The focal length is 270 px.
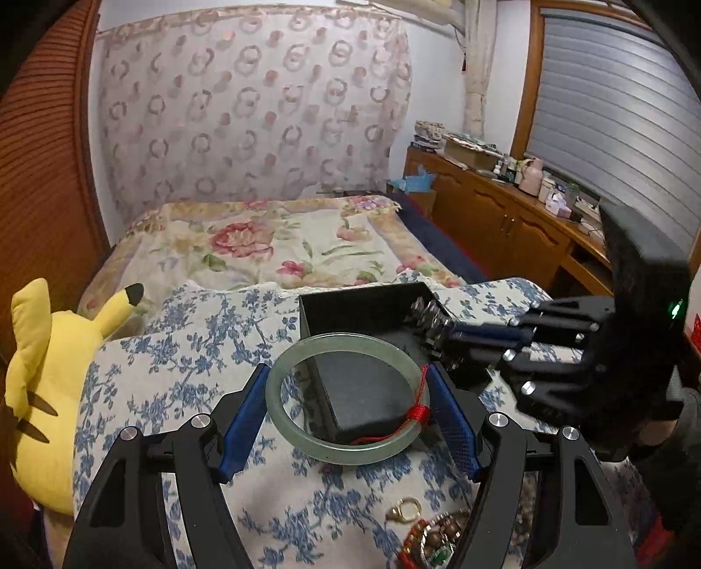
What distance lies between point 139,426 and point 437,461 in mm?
259

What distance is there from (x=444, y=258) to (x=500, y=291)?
658 mm

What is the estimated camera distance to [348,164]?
1901 mm

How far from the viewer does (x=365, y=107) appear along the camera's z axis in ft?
5.34

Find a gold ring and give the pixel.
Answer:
[405,510]

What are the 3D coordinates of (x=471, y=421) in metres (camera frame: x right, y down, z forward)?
(0.039, 0.040, 0.075)

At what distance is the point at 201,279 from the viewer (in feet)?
2.41

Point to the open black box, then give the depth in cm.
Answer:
(351, 306), 25.6 cm

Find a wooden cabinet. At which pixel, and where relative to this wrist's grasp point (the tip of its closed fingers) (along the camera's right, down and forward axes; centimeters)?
[504, 219], offset (87.6, -48.1, 118.2)

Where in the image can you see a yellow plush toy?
[43, 394]

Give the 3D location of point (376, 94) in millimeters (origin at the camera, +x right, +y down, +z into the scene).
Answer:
(194, -1500, 1572)

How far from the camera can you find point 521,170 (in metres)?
1.34

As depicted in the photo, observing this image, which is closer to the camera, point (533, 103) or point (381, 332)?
point (381, 332)

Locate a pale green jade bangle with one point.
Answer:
[306,444]

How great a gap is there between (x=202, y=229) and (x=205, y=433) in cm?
113.9

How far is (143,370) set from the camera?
20.7 centimetres

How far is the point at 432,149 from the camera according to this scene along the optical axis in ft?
5.89

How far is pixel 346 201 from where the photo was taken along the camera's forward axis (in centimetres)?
131.5

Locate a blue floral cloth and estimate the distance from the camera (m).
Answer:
(175, 372), 0.214 m

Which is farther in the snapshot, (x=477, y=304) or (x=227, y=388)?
(x=477, y=304)

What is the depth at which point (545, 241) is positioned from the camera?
3.567ft

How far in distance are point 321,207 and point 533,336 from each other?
1.20 metres
